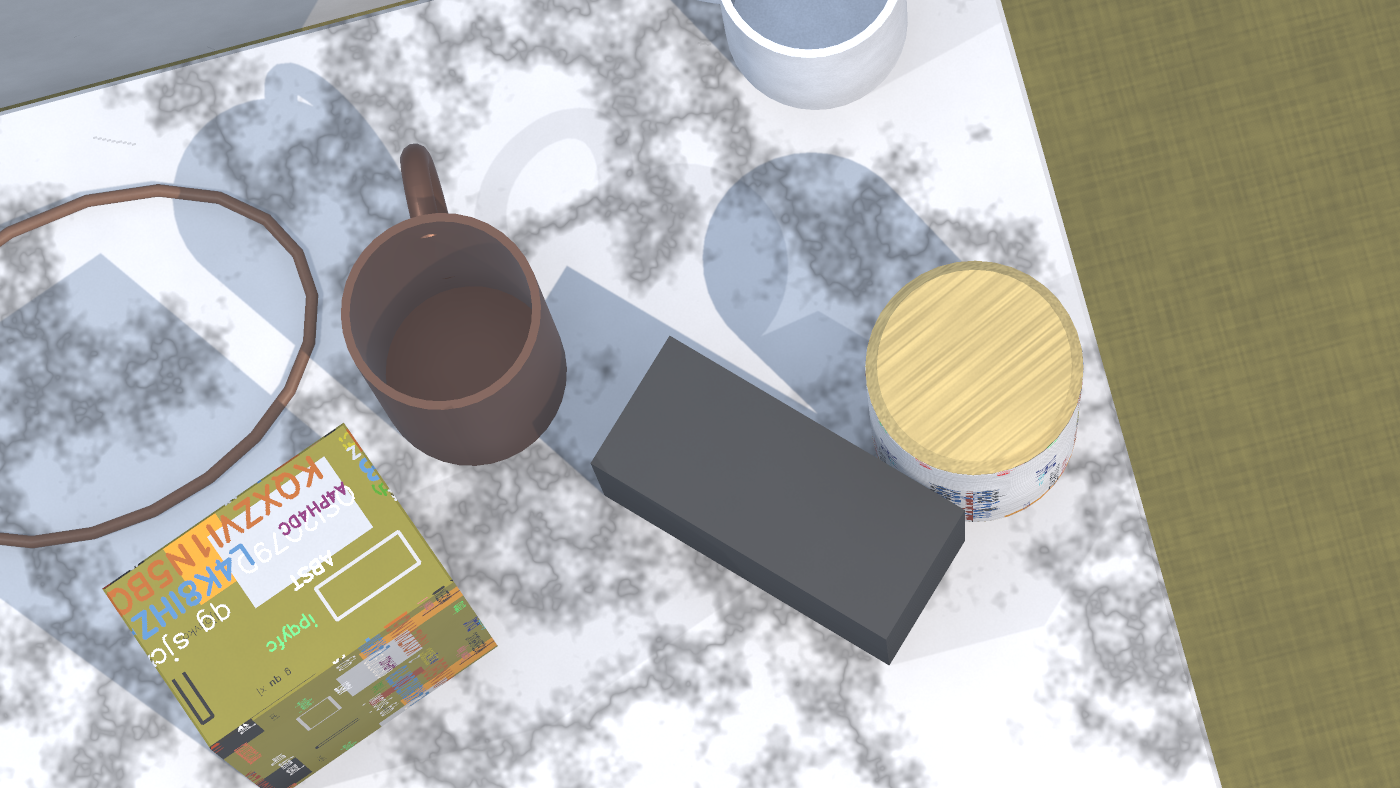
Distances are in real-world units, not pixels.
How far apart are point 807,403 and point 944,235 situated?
7.9 cm

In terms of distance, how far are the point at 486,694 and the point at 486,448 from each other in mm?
89

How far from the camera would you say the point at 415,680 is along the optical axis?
179.0cm

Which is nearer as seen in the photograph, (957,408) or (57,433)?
(957,408)

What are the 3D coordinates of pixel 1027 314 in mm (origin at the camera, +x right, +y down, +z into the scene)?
(111, -27, 1733)

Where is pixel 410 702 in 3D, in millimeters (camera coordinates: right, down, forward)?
(-103, 110, 1822)

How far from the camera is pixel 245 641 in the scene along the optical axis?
167.6cm

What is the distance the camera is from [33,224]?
6.121 feet

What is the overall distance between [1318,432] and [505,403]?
3.625 ft

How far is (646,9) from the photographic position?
187.3 centimetres

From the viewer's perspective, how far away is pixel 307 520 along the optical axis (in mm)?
1682

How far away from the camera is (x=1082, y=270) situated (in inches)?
110.64

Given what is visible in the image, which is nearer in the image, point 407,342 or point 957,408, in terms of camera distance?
point 957,408

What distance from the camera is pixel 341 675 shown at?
1.698 meters

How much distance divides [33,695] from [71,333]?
0.133m

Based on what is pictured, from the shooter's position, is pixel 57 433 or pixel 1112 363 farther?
pixel 1112 363

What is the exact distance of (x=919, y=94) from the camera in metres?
1.862
